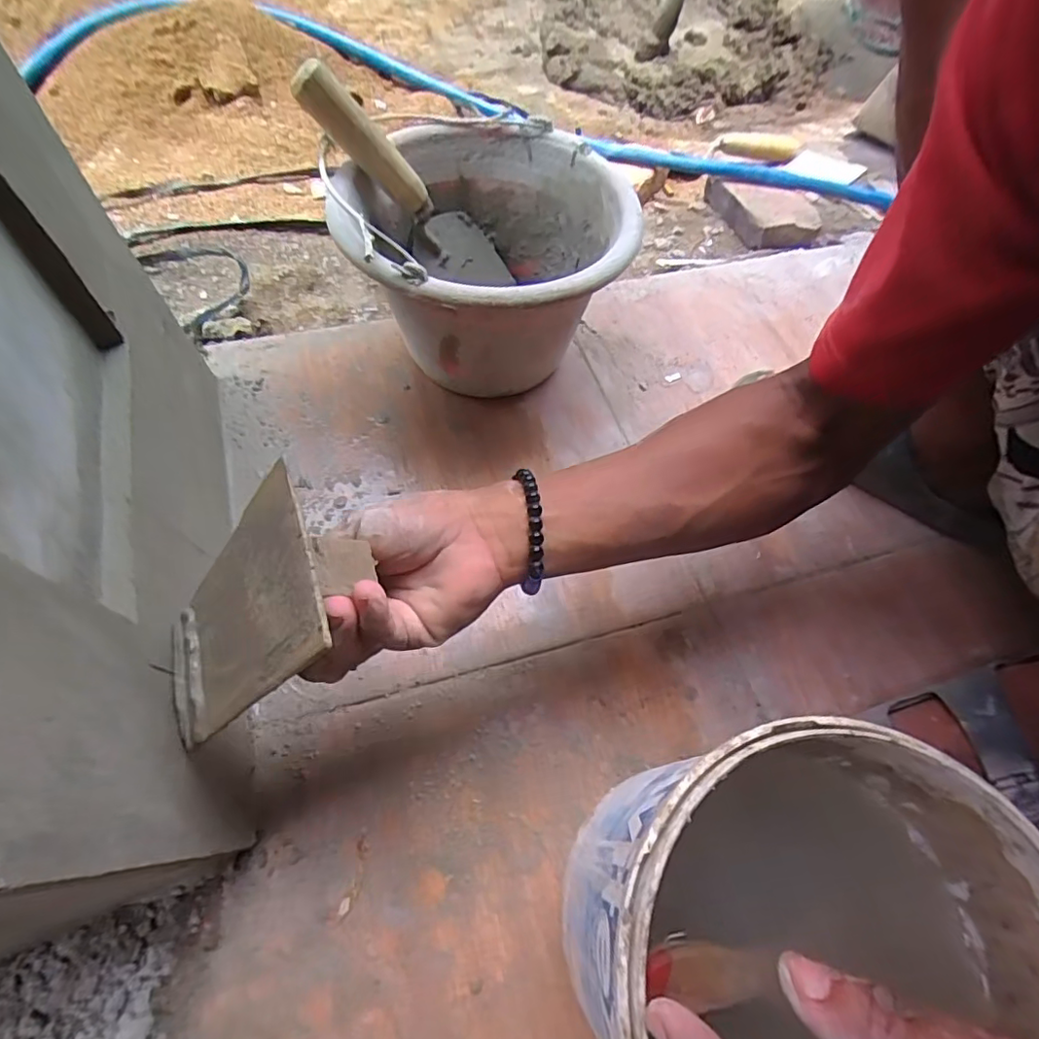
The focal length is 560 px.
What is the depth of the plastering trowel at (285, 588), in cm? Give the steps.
Endpoints: (333, 535), (187, 748)
Physical span ≈ 12.6 cm
Apparent span = √((333 − 187)² + (748 − 535)²) = 258 px
Depth = focal length × physical span ÷ apparent span = 560 × 12.6 ÷ 258 = 27.3 cm
